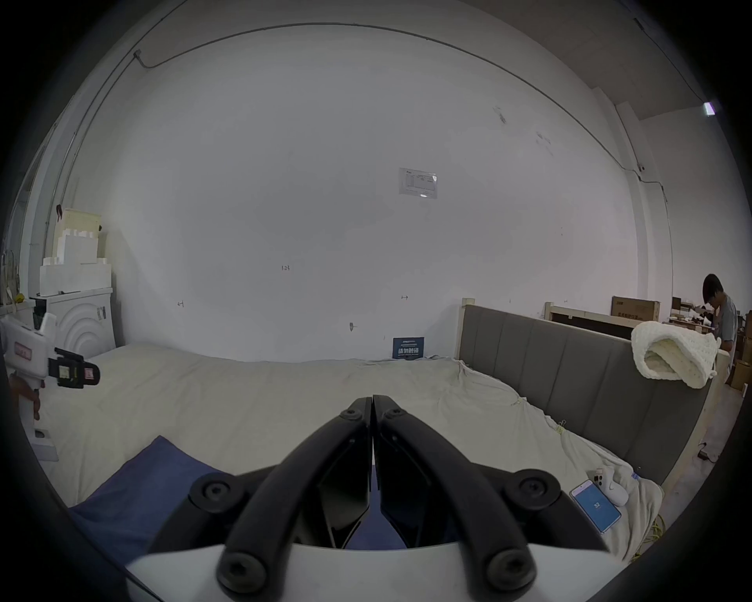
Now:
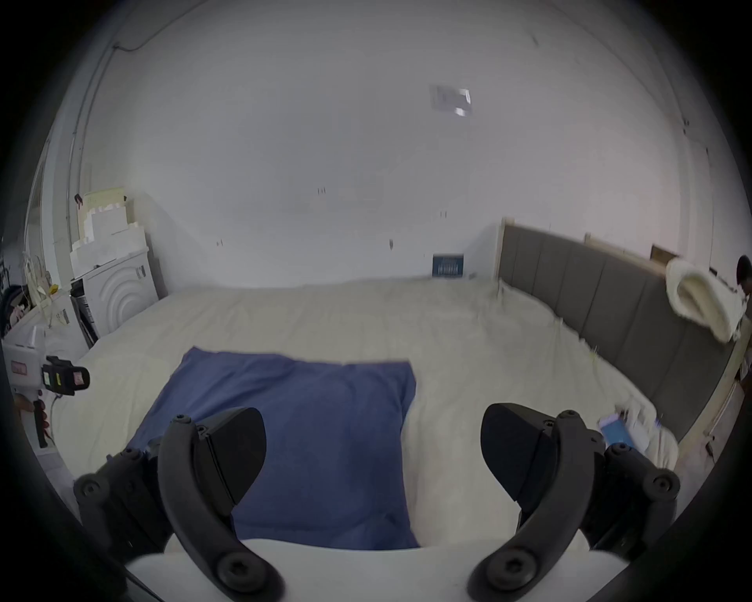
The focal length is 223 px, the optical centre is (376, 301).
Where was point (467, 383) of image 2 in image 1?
hidden
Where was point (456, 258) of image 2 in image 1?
[416, 339]
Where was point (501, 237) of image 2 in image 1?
[462, 317]
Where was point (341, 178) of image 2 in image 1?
[306, 256]
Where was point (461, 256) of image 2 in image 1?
[421, 338]
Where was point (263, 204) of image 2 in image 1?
[227, 273]
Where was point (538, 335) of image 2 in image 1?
[501, 417]
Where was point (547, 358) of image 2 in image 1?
[512, 440]
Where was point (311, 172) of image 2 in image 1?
[277, 247]
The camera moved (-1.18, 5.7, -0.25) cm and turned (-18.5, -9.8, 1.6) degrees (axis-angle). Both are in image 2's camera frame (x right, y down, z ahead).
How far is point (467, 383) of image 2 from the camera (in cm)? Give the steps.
In image 1: hidden, so can't triangulate
Depth by eye ≈ 45.5 cm
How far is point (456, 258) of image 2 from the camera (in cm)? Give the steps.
In image 1: (416, 339)
Lens distortion: small
Without the rotation = (416, 339) rotated by (18.5, 9.8, -1.6) degrees = (457, 265)
Parallax in y = 265 - 258 = 7 px, too small to triangulate
Depth by eye ≈ 115.1 cm
